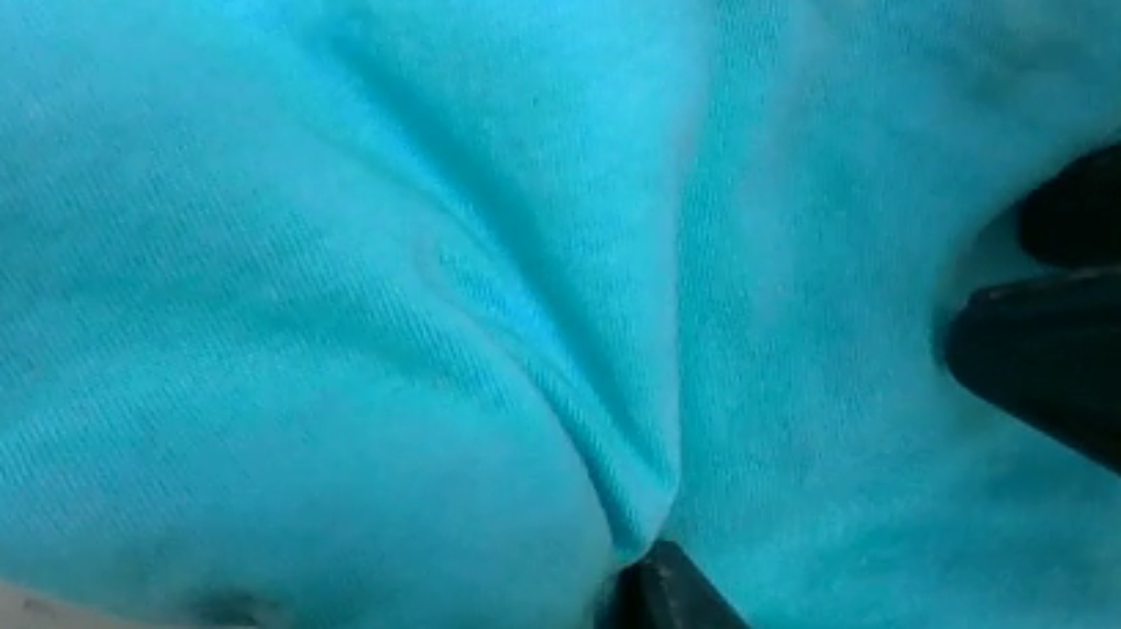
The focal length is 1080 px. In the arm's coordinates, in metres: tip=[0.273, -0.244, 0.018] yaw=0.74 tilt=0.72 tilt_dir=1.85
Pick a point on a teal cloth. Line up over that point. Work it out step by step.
Teal cloth: pixel (317, 210)
Spot straight below the gripper: (523, 562)
Gap right in the image ≈ -0.030 m
Gap up in the image ≈ 0.049 m
Image right, in the arm's axes = (cos(yaw), sin(yaw)) = (cos(0.74), sin(0.74)) = (0.738, 0.674)
Image up, in the arm's axes = (-sin(yaw), cos(yaw)) = (-0.674, 0.738)
Move = gap right * image right + gap up * image up = -0.030 * (0.738, 0.674) + 0.049 * (-0.674, 0.738) = (-0.055, 0.016) m
New position = tip + move = (0.273, -0.244) + (-0.055, 0.016) = (0.218, -0.228) m
Distance to move = sqrt((-0.055)^2 + 0.016^2) = 0.057 m
Lined up to begin with (within 0.02 m)? 0.057 >= 0.02, so no
